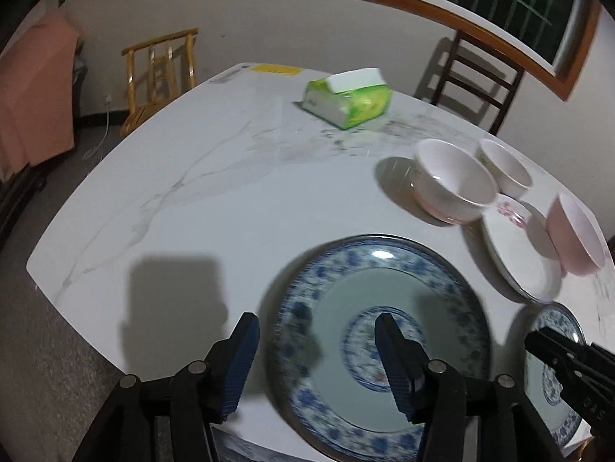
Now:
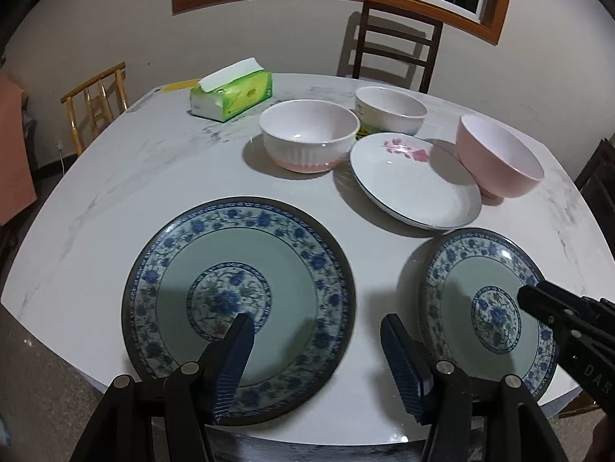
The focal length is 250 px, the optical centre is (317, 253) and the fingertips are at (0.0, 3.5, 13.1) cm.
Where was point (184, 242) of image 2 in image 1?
[338, 274]
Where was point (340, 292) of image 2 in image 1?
[480, 350]
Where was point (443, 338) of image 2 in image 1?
[528, 390]
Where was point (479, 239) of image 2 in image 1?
[556, 311]
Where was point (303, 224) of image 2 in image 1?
[455, 280]
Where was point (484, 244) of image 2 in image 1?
[557, 316]
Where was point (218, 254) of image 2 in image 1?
[374, 295]
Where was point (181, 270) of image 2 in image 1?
[335, 308]
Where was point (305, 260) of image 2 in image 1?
[452, 316]
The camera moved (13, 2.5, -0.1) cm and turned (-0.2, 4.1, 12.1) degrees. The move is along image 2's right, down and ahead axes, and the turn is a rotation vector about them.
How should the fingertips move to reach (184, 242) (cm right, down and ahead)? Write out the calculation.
Match in image 1: (338, 274)
Lens distortion: too large to triangulate
Depth by eye ≈ 21.3 cm
Right of the camera ≈ -12.6 cm
Down from the camera ≈ -1.1 cm
Offset = (right, down, depth) - fingertips = (-12.6, -1.1, 21.3) - (0.0, 3.5, 13.1) = (-12.6, -4.6, 8.2) cm
Would the fingertips close on that exact spot? no
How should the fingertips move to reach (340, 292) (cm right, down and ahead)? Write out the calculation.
Match in image 1: (480, 350)
Lens distortion: too large to triangulate
Depth by eye ≈ 19.1 cm
Right of the camera = (x - centre x) × depth / focal length = (340 - 317) × 19.1 / 250 = 1.8 cm
Down from the camera = (y - centre y) × depth / focal length = (292 - 253) × 19.1 / 250 = 3.0 cm
Offset = (right, down, depth) - fingertips = (1.8, 3.0, 19.1) - (0.0, 3.5, 13.1) = (1.8, -0.5, 6.0) cm
Would the fingertips close on that exact spot? no
